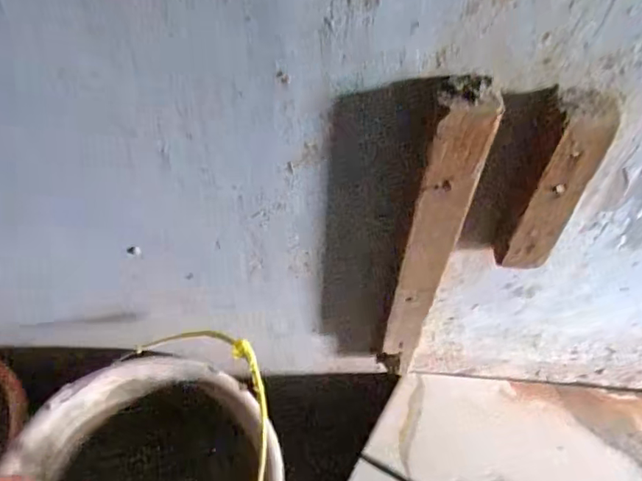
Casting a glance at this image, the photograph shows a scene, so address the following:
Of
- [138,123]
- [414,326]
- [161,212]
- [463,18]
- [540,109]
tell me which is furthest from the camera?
[414,326]

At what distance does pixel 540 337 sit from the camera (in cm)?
55.4

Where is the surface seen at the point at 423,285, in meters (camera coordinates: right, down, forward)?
(0.085, 0.038, 0.457)

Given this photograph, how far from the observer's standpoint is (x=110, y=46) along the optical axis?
0.326m

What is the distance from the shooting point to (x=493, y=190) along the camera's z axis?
0.400 m

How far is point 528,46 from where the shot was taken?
306 mm

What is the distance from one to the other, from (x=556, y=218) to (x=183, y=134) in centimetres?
26.5

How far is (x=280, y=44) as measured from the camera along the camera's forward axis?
1.026 ft

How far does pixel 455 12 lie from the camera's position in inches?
11.68

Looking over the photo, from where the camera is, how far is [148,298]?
541mm

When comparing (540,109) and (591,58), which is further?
(540,109)

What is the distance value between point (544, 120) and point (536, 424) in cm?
37.5

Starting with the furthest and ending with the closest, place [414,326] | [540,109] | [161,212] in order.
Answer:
[414,326]
[161,212]
[540,109]

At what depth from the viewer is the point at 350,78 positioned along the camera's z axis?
33.2 cm

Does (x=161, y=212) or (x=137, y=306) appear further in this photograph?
(x=137, y=306)

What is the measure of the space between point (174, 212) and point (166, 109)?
0.104 meters

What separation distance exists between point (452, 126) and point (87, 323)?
445 mm

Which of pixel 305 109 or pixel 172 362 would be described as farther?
pixel 172 362

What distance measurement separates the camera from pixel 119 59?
0.333 meters

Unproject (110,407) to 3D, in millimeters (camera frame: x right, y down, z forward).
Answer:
(-244, 194, 637)

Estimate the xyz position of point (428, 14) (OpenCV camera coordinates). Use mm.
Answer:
(59, -123, 298)

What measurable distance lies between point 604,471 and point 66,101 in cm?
59.8

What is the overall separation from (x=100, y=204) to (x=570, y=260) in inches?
15.20
